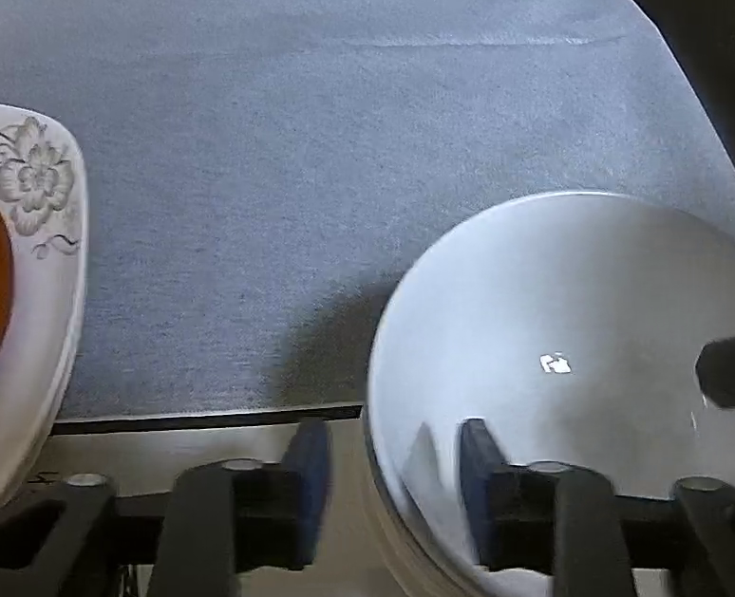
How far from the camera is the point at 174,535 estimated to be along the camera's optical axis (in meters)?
0.082

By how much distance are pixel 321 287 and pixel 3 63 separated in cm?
23.5

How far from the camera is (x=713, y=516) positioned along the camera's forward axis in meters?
0.082

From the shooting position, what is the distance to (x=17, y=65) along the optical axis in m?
0.346

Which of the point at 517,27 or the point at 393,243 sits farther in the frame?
the point at 517,27

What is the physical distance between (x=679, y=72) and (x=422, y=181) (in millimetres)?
163

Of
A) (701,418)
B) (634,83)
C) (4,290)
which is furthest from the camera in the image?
(634,83)

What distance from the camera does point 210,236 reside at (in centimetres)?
29.6

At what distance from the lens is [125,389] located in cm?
25.7

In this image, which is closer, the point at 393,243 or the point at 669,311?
the point at 669,311

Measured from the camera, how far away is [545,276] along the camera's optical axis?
0.609 ft

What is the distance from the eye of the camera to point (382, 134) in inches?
12.97

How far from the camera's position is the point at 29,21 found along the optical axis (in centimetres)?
36.4

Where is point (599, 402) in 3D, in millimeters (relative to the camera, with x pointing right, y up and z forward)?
(66, -30, 192)

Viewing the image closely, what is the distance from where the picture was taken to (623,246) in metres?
0.182

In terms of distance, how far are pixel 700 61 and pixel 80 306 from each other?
368mm

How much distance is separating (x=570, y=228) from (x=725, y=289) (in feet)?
0.153

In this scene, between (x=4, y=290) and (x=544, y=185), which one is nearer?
(x=4, y=290)

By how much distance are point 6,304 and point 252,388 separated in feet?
0.336

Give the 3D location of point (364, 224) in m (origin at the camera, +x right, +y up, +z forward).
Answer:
(-0.002, 0.032, 0.303)

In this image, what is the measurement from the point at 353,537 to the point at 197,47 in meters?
0.268

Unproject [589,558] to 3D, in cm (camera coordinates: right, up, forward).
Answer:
(2.6, -3.1, 7.7)

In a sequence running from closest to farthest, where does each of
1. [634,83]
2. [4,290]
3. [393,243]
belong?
[4,290] → [393,243] → [634,83]
